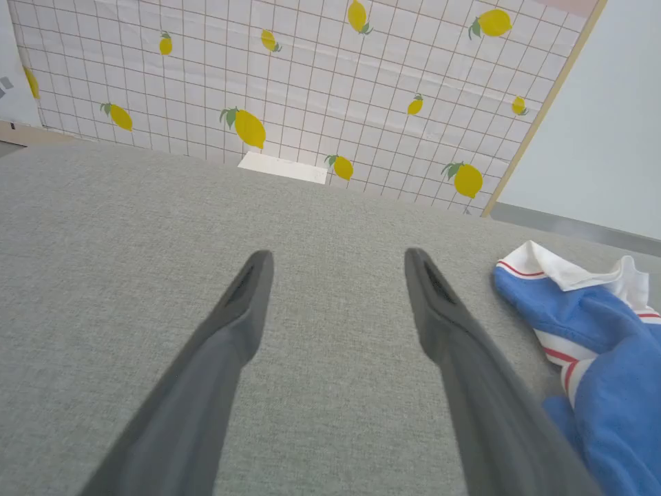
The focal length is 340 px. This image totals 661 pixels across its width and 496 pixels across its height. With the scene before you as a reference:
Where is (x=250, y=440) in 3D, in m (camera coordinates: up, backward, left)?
(-0.094, -0.164, 0.039)

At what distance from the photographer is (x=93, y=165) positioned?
325 mm

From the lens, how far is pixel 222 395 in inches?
2.81

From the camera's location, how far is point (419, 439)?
0.593 feet

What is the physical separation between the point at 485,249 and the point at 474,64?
0.569 metres

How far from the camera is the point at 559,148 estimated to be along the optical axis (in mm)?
1001

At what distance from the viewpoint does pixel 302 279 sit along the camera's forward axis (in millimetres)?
251

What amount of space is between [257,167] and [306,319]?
66.4 centimetres

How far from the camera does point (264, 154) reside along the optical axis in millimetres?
872

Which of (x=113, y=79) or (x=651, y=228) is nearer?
(x=113, y=79)

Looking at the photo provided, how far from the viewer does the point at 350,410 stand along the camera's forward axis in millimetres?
185

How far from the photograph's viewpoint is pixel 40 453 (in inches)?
5.62

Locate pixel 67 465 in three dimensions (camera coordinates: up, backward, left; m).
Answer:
(-0.095, -0.142, 0.115)

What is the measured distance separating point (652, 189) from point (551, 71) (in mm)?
703

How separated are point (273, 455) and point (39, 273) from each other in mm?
190

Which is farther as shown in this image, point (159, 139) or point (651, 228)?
point (651, 228)

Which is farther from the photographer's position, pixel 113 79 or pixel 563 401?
pixel 113 79

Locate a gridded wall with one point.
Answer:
(300, 90)
